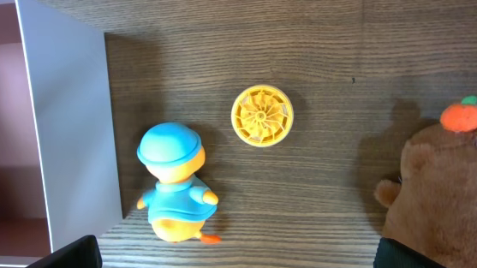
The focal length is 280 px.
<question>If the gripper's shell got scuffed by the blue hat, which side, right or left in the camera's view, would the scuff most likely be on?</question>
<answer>left</answer>
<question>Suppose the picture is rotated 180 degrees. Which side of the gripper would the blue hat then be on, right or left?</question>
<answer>right</answer>
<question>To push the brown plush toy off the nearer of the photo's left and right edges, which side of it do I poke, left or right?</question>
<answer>left</answer>
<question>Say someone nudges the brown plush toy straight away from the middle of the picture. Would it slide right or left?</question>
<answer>right</answer>
